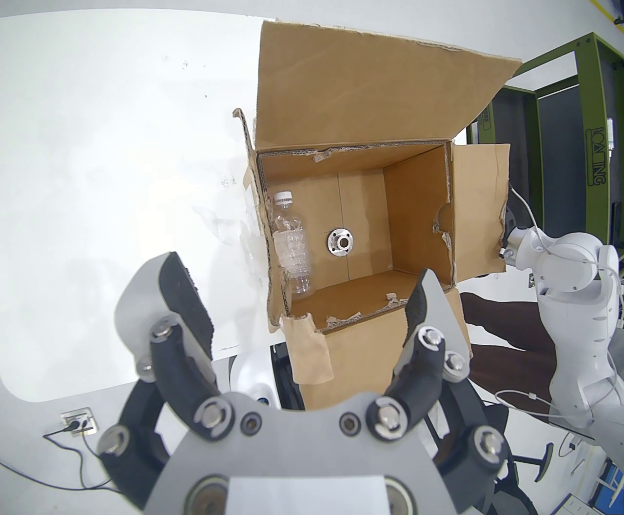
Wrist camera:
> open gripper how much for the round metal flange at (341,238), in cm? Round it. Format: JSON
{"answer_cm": 5}
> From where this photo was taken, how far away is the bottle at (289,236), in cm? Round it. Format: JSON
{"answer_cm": 39}
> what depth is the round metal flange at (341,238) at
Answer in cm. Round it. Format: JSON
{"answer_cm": 47}
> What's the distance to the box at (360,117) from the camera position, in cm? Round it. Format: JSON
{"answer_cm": 25}
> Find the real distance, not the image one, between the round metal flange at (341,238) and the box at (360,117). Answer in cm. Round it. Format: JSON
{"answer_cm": 24}
